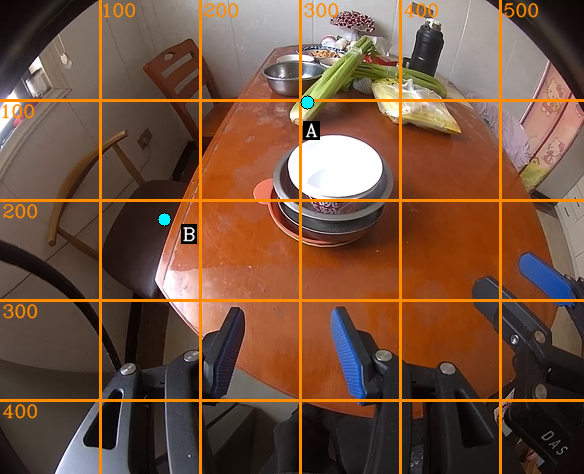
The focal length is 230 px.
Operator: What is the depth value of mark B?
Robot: About 0.691m
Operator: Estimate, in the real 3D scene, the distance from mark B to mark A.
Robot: About 0.602m
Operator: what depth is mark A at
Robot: About 0.366m
